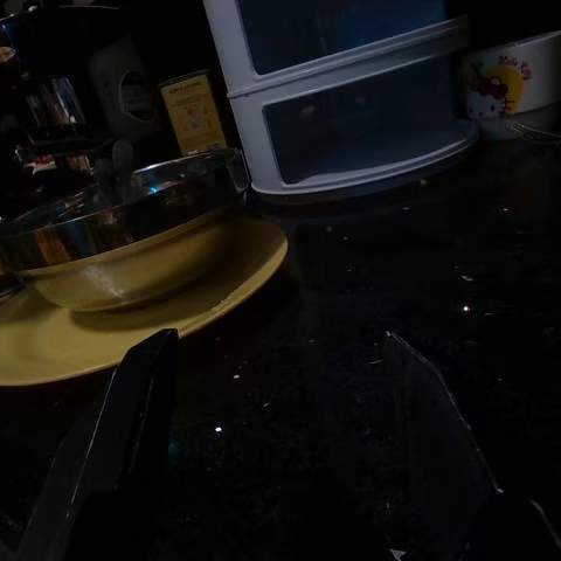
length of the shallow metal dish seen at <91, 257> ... 12.8 centimeters
